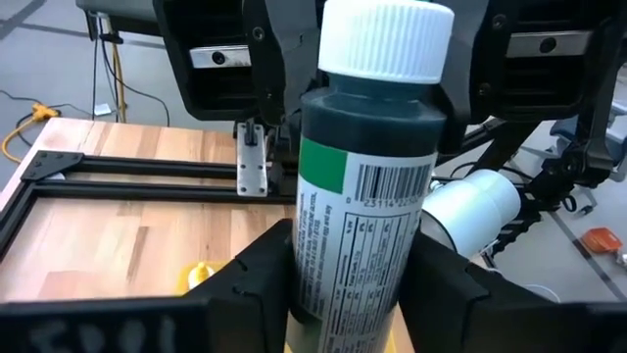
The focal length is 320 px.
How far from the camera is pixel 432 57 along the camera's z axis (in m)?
0.060

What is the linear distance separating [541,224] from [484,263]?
193.3cm

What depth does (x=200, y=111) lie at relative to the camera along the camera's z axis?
15.9cm

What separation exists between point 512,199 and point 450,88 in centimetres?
46.7

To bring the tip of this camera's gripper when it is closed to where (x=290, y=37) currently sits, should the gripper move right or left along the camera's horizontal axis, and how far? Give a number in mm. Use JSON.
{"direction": "left", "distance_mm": 19}

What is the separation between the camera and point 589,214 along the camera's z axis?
2.285 m

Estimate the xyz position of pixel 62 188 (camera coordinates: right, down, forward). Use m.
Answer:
(-0.366, 0.013, 0.452)

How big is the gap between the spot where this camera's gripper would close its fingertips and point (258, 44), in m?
0.082

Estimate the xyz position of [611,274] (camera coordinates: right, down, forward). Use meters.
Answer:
(1.789, 0.572, 1.903)

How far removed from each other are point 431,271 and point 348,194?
2.9 cm

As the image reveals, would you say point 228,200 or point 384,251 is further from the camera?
point 228,200

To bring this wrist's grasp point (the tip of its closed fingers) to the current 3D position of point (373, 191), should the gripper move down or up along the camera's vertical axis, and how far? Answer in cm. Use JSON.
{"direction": "up", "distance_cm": 1.7}

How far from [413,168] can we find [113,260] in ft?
1.540

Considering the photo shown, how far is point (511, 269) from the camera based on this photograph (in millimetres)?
1742

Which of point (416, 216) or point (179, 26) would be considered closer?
point (416, 216)

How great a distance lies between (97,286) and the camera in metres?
0.390

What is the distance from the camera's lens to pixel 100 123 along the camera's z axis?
57.1 cm

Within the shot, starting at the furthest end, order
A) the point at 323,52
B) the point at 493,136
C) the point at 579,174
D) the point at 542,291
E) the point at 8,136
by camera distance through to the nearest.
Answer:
the point at 542,291 > the point at 8,136 > the point at 579,174 > the point at 493,136 > the point at 323,52

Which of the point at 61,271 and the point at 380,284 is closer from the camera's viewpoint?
the point at 380,284

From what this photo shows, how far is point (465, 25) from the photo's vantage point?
9.7 centimetres

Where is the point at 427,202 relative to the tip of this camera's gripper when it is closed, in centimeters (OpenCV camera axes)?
(14.7, 1.3, 33.8)

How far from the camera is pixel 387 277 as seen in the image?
7.5 cm

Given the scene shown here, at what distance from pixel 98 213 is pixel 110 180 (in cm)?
6.0

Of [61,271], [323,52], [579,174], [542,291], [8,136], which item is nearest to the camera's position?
[323,52]

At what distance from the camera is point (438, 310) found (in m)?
0.071

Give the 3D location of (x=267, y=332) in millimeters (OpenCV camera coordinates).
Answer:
(-10, 31, 63)
